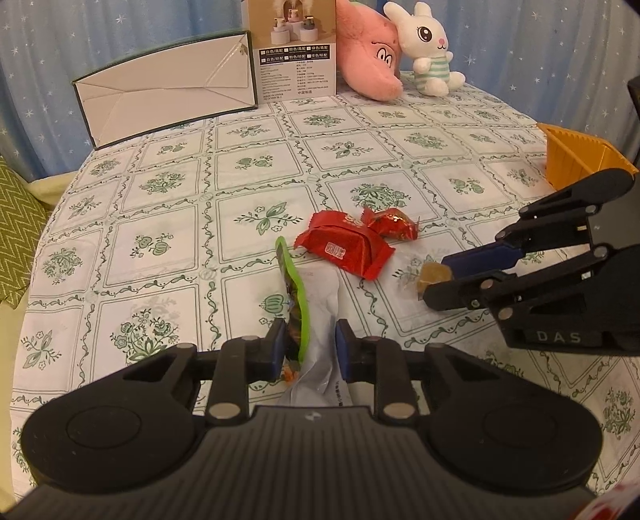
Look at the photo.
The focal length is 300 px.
**Question:** What's the camera depth reading for the tablecloth @ (160, 223)?
a: 11 cm b: 52 cm c: 24 cm
**Answer:** c

**Question:** From the camera, how far is the large glossy red packet @ (343, 250)?
a: 35 cm b: 20 cm
**Answer:** b

**Question:** Where along the depth axis is the white plush rabbit @ (426, 47), counting from the camera?
a: 358 cm b: 171 cm c: 39 cm d: 81 cm
**Answer:** c

**Question:** Estimate how far from the lens the flat white box @ (167, 90) is.
a: 21 cm b: 34 cm
**Answer:** b

**Question:** Can you tell me which is farther away, the smaller red-and-gold packet @ (393, 223) or the pink plush @ (367, 56)?
a: the pink plush b: the smaller red-and-gold packet
**Answer:** a

**Question:** 20 cm — is the upright printed carton @ (293, 47) closer than that to the camera?
a: No b: Yes
**Answer:** a

